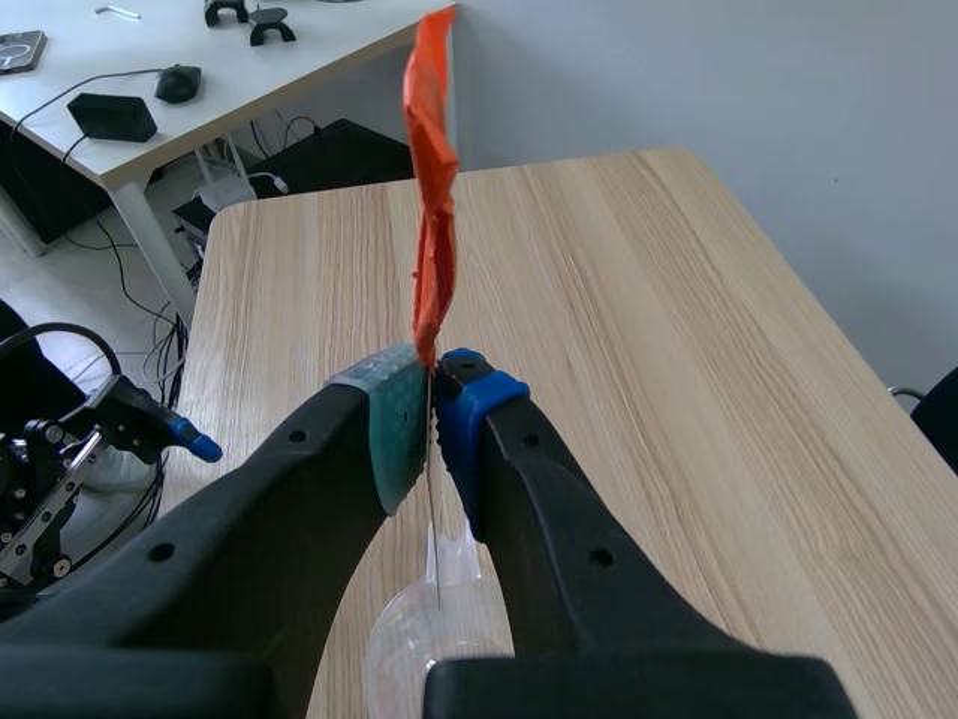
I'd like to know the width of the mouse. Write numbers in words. Six centimetres.
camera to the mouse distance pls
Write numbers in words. Eighty-nine centimetres.
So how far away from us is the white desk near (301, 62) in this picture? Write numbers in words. Ninety-nine centimetres.
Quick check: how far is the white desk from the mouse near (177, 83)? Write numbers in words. Twenty-one centimetres.
